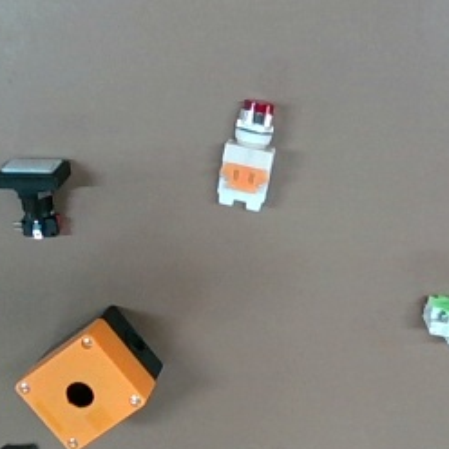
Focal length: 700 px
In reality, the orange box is 10 cm wide.
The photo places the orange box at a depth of 53 cm.
